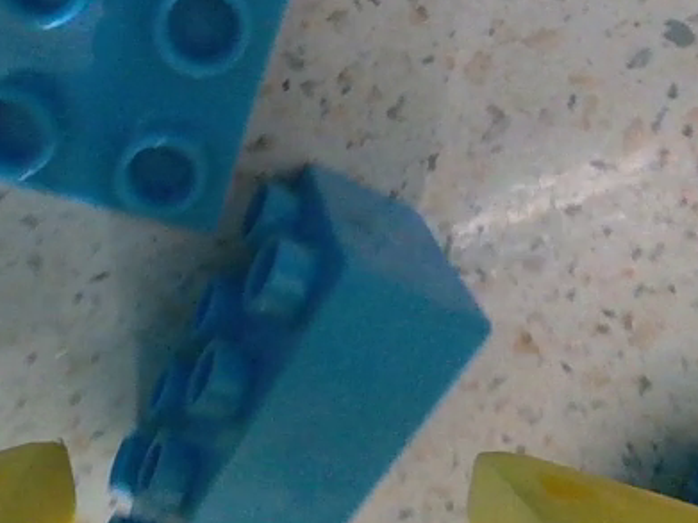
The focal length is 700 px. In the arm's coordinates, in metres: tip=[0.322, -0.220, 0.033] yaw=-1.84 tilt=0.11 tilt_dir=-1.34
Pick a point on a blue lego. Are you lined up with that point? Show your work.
Blue lego: pixel (322, 348)
Where the gripper would land: (270, 486)
Gap right in the picture ≈ 0.005 m
Gap up in the picture ≈ 0.026 m
Picture right, in the arm's axes = (cos(yaw), sin(yaw)) = (cos(-1.84), sin(-1.84)) = (-0.266, -0.964)
Picture up, in the arm's axes = (-sin(yaw), cos(yaw)) = (0.964, -0.266)
Move = gap right * picture right + gap up * picture up = 0.005 * (-0.266, -0.964) + 0.026 * (0.964, -0.266) = (0.024, -0.012) m
Goal = tip + move = (0.322, -0.220) + (0.024, -0.012) = (0.346, -0.232) m
Length of the move = sqrt(0.024^2 + (-0.012)^2) = 0.027 m
Lined up (within 0.02 m)? 0.027 >= 0.02, so no
